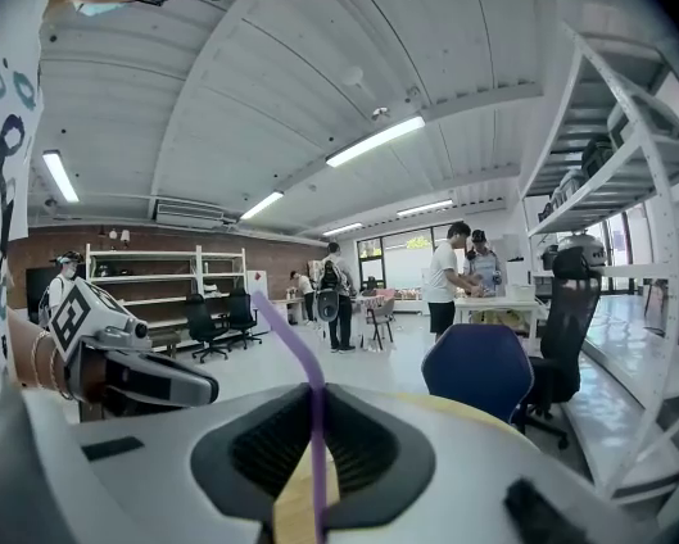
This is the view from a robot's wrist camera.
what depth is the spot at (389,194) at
168.0 in

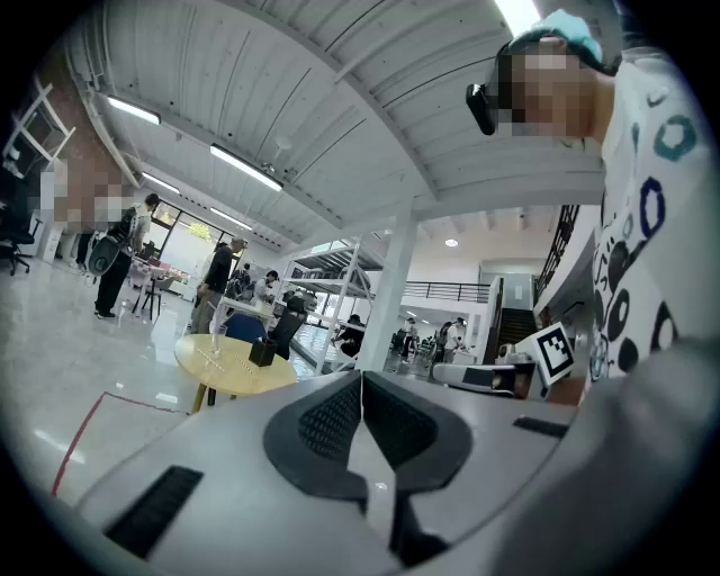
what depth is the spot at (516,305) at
235.1 in

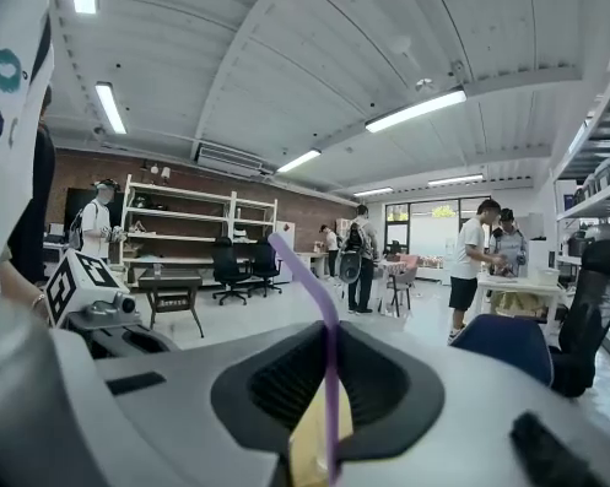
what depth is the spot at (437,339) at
72.7 in

